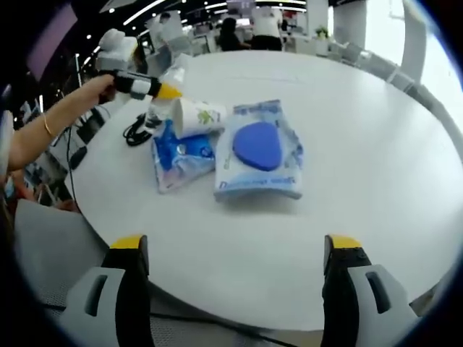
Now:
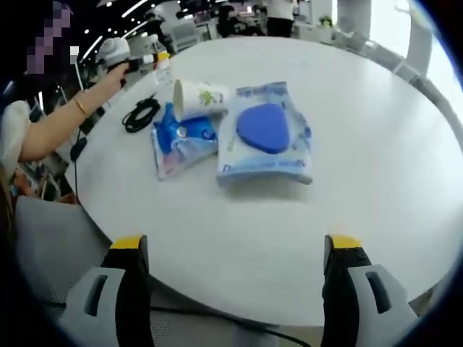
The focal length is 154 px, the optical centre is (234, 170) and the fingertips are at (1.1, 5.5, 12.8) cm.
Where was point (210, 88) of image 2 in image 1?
[208, 107]
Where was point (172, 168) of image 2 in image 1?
[172, 182]
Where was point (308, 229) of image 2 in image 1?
[301, 239]
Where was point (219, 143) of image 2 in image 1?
[216, 160]
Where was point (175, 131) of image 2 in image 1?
[175, 148]
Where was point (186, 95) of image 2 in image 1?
[185, 113]
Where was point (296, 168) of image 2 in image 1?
[286, 184]
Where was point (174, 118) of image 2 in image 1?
[174, 135]
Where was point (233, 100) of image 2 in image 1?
[230, 119]
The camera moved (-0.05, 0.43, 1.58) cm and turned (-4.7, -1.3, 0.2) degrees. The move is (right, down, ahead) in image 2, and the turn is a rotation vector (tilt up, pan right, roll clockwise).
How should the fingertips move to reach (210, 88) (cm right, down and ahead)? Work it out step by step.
Match in image 1: (208, 107)
Lens distortion: too large to triangulate
Estimated depth ≈ 21.0 cm
Right of the camera ≈ -3.7 cm
Down from the camera ≈ -12.7 cm
From the fingertips = (right, down, depth) - fingertips = (-3.7, -12.7, 21.0) - (1.1, 5.5, 12.8) = (-4.8, -18.2, 8.2) cm
Between the fingers? no
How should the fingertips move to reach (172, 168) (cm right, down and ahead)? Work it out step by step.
Match in image 1: (172, 182)
Lens distortion: small
Corrected for the turn = (172, 182) rotated by (4.7, 1.3, -0.2) degrees = (176, 170)
Disparity in x = 176 - 172 = 4 px, too small to triangulate
Estimated depth ≈ 20.3 cm
Right of the camera ≈ -8.7 cm
Down from the camera ≈ -0.4 cm
From the fingertips = (right, down, depth) - fingertips = (-8.7, -0.4, 20.3) - (1.1, 5.5, 12.8) = (-9.8, -5.9, 7.5) cm
Between the fingers? no
